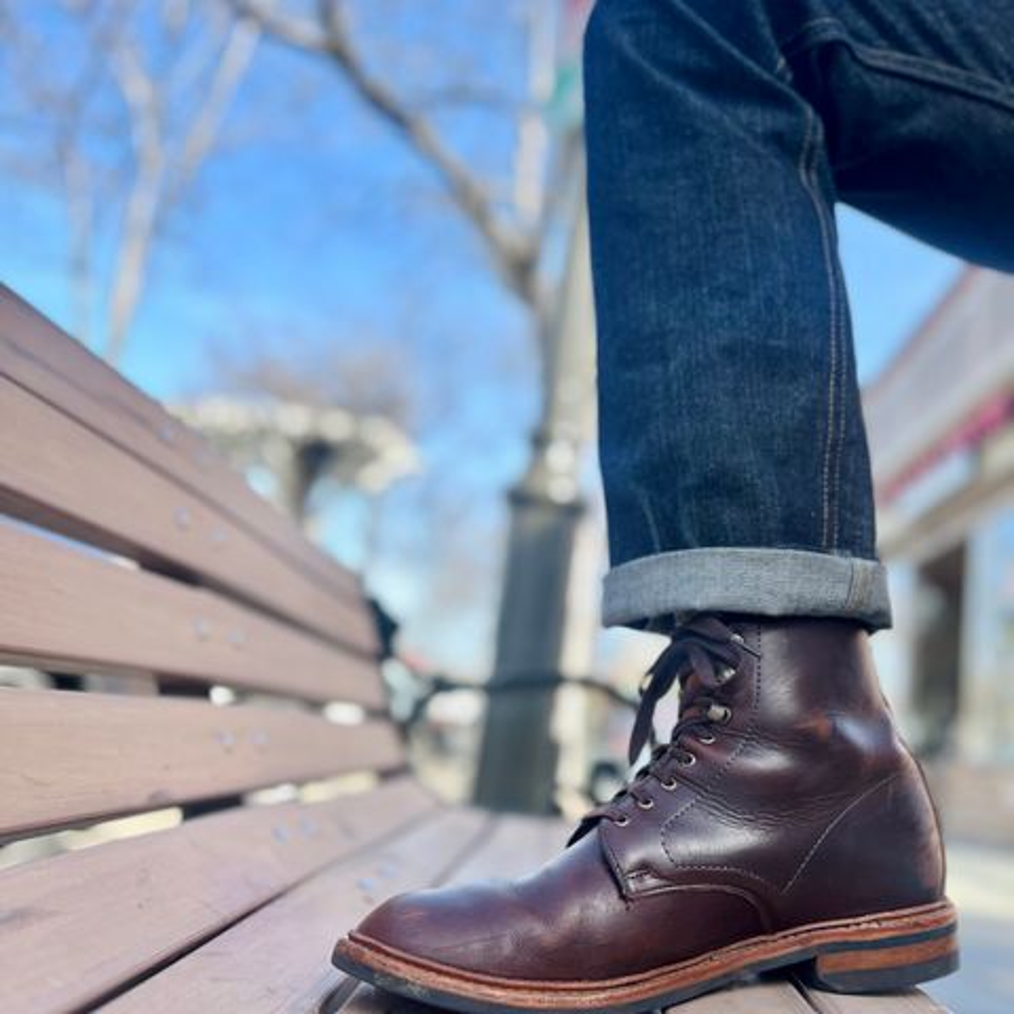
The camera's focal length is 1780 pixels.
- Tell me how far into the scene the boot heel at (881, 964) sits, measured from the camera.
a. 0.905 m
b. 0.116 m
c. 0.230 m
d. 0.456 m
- a
